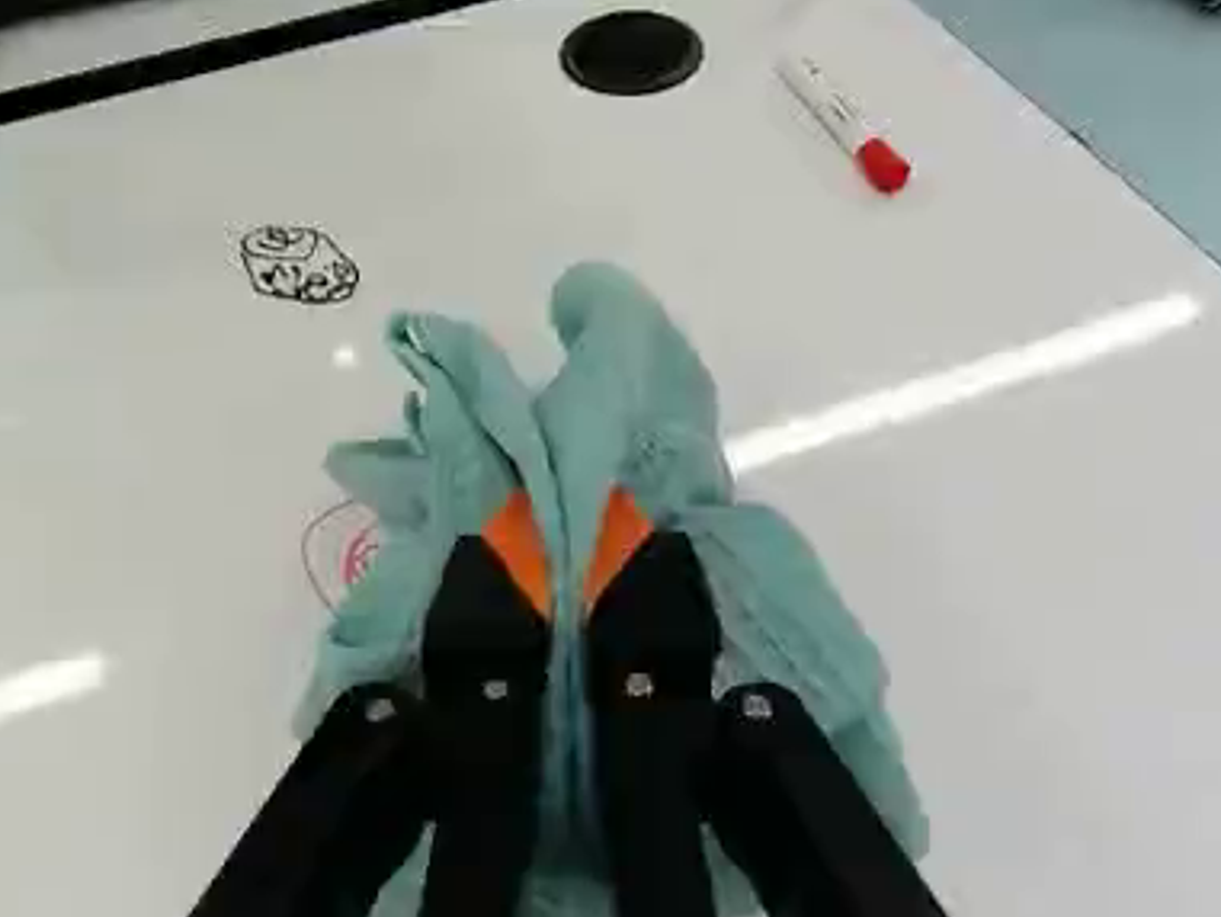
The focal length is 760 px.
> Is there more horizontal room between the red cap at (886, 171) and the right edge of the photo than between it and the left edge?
no
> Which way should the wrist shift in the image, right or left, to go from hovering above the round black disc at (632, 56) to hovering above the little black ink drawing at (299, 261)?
left
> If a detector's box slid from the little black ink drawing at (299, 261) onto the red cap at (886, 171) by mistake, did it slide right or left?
right
